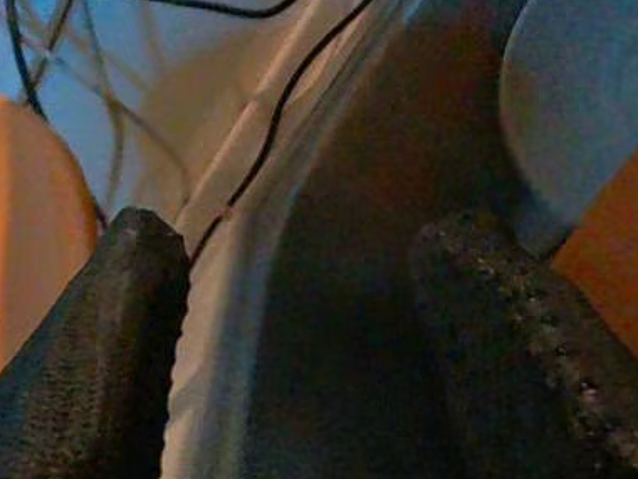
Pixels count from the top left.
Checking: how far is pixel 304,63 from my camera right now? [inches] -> 20.2 inches
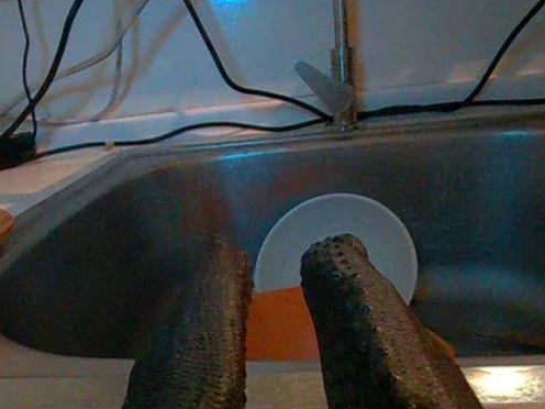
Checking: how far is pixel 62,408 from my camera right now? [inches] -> 5.9 inches
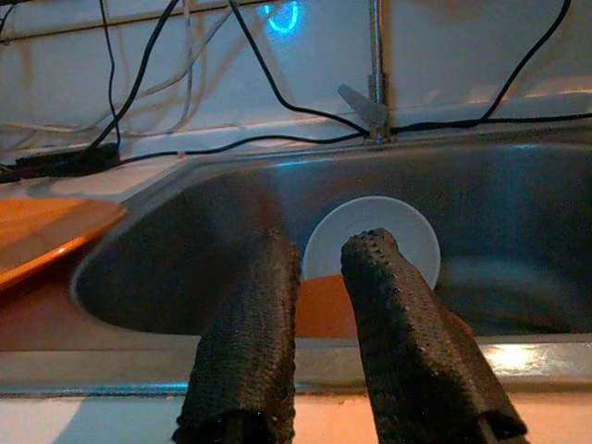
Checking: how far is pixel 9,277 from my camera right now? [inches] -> 8.2 inches
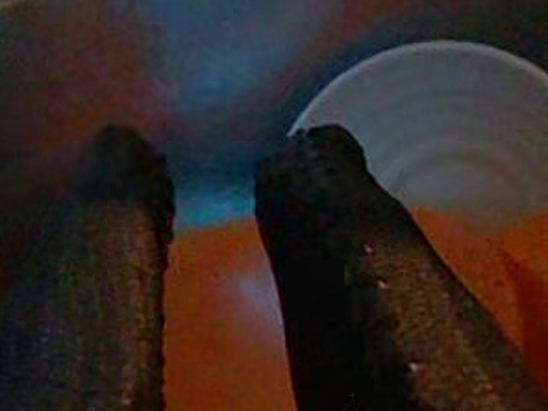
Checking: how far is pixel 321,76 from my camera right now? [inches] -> 16.3 inches
